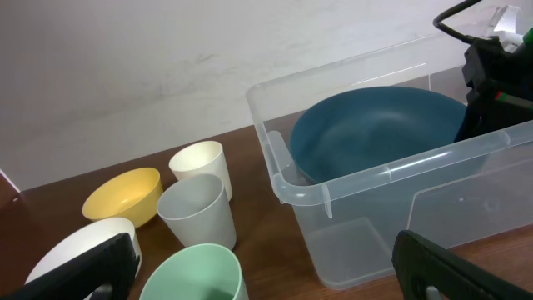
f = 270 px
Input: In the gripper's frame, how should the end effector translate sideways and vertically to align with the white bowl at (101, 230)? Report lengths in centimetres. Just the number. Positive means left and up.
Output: [+22.1, -17.9]
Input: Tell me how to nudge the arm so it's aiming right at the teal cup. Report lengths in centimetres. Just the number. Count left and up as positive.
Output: [+5.9, -12.7]
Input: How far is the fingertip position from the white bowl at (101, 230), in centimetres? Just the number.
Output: 34.9
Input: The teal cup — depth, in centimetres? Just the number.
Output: 23.3
